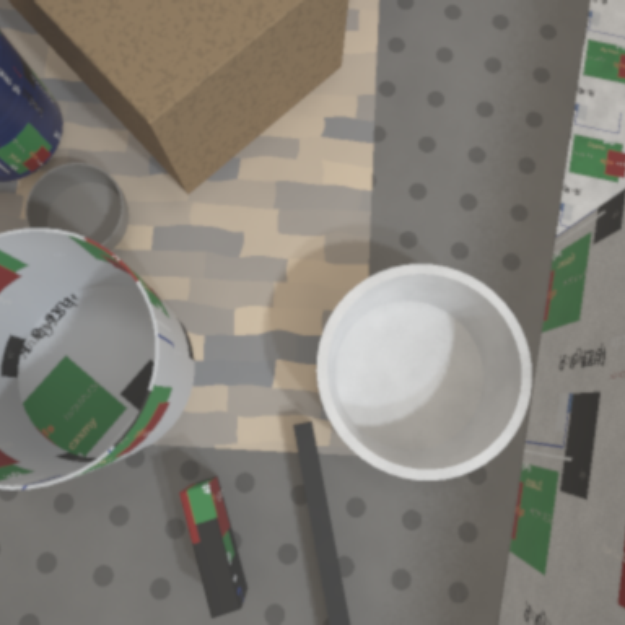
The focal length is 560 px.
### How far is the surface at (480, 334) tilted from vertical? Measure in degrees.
14

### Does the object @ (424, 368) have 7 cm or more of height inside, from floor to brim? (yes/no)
no

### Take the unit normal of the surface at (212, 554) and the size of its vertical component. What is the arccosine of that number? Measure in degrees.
0

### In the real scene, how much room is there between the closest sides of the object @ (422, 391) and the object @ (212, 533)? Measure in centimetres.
7

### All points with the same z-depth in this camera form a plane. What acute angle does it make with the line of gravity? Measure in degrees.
80

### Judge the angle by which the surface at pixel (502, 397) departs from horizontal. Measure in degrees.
81

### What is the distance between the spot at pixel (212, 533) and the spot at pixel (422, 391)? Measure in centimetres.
13

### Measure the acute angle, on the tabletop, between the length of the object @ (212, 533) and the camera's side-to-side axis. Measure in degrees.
73

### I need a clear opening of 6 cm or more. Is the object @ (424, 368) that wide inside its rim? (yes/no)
yes

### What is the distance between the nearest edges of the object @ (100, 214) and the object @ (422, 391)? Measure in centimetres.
12

